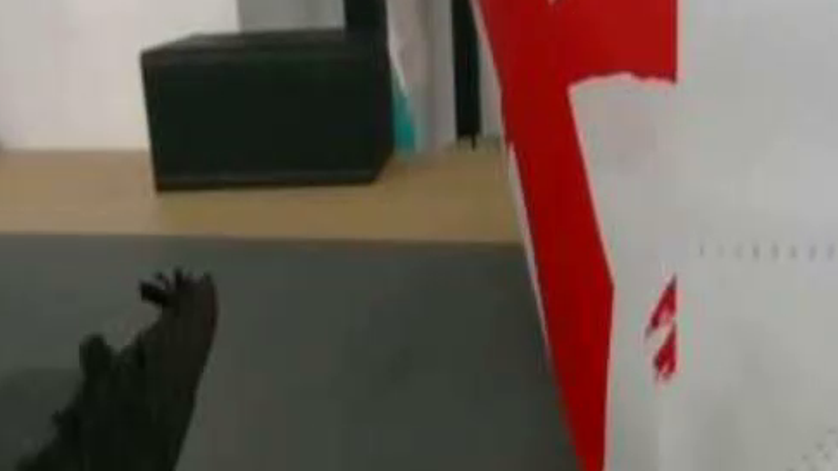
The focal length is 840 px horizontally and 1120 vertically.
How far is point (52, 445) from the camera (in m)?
0.080
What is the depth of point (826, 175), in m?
0.224
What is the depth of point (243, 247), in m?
0.608
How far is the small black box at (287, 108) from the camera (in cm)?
72.9
